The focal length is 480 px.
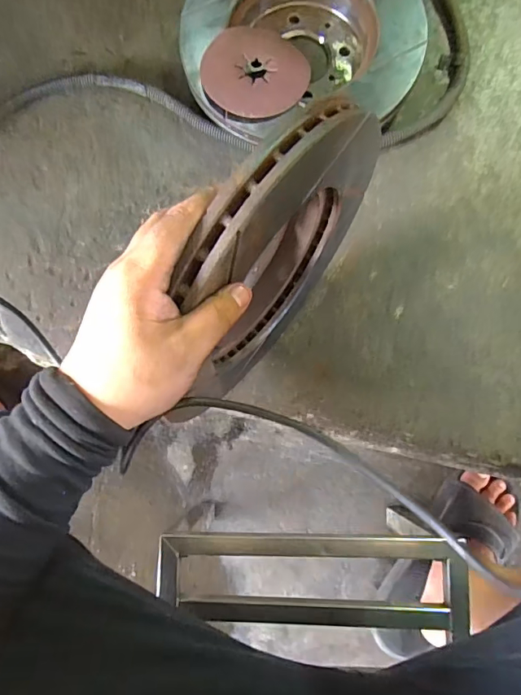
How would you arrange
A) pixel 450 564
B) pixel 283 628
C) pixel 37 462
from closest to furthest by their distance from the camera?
1. pixel 37 462
2. pixel 450 564
3. pixel 283 628

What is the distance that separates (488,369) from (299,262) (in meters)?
0.217

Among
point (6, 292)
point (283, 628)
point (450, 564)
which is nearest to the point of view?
point (450, 564)

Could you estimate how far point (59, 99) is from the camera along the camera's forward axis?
535 millimetres

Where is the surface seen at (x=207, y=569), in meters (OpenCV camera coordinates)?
(-0.075, 0.313, 0.671)

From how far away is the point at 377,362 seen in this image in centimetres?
48.0

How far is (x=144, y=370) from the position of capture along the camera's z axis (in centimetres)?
22.5

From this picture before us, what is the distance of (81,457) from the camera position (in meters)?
0.232

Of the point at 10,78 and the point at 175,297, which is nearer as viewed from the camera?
the point at 175,297

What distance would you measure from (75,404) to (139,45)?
1.641ft

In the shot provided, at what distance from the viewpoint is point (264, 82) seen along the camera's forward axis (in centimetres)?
48.7

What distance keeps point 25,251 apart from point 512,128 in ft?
1.793

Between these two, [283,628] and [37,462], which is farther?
[283,628]

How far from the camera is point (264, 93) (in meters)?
0.487

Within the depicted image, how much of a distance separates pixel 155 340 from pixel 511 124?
0.503 meters

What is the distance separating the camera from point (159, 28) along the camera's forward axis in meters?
0.551

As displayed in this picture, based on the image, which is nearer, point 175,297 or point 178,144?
point 175,297

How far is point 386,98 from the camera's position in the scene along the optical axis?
48.0 centimetres

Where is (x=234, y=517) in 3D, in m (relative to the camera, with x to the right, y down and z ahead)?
(-0.038, 0.245, 0.685)

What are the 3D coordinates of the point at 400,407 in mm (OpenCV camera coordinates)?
(139, 59, 470)

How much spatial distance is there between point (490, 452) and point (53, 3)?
0.692 m

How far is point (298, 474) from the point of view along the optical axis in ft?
2.257

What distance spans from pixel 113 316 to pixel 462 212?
418 mm
